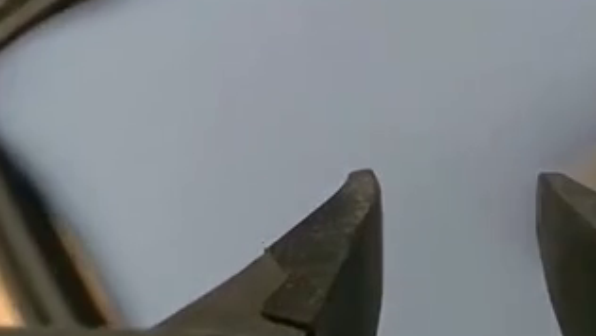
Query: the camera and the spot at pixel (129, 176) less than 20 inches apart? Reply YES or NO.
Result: YES
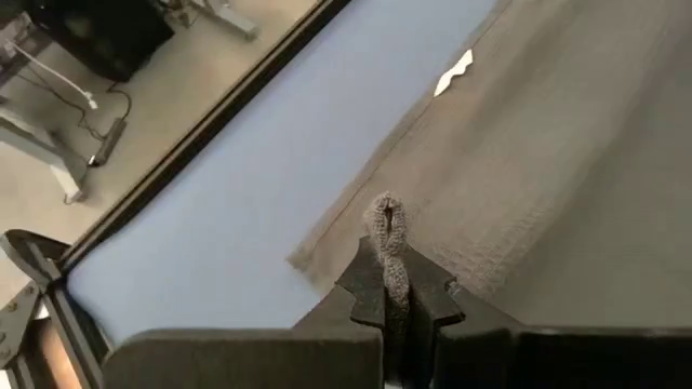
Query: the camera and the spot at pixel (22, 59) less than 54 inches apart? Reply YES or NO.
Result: NO
